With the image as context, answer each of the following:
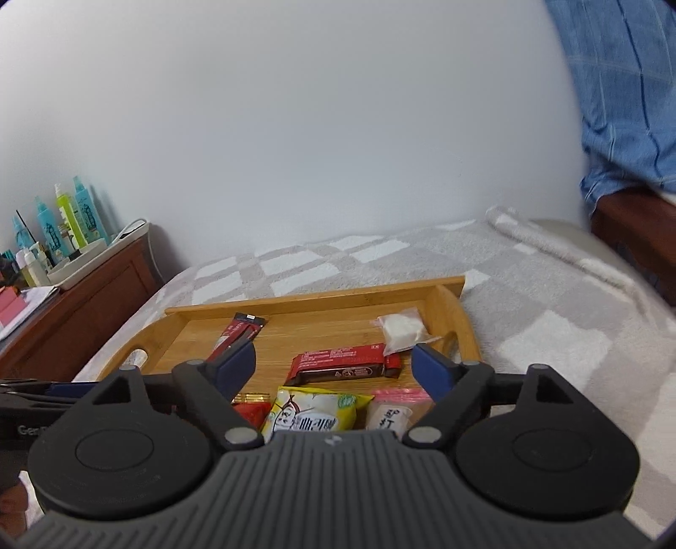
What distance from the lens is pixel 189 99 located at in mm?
530

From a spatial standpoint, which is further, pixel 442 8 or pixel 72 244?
pixel 72 244

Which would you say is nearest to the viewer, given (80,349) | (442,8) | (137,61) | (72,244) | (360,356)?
(360,356)

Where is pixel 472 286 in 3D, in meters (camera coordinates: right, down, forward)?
(0.152, 0.019, 0.324)

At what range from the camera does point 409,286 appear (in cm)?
30.4

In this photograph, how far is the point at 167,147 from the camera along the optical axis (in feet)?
1.937

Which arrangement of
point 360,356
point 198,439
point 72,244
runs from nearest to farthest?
point 198,439 → point 360,356 → point 72,244

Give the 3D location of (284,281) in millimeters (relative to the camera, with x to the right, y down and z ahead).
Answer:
(-71, 18, 452)

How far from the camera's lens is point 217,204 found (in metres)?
0.639

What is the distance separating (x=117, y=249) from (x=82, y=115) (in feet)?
1.415

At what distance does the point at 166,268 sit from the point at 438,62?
2.571 ft

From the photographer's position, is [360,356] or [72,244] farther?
[72,244]

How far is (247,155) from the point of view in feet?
1.885

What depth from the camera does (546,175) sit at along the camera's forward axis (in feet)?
1.556

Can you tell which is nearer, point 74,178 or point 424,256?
point 424,256

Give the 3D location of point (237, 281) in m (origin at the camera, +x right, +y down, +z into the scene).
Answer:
(-0.157, 0.019, 0.500)

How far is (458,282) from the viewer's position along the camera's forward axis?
28.8cm

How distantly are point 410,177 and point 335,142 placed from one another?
148 millimetres

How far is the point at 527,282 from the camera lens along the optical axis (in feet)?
0.995

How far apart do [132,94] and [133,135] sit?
102 mm

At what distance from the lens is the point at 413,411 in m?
0.174

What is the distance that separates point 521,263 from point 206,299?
1.470 ft

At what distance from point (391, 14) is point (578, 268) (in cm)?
48.1
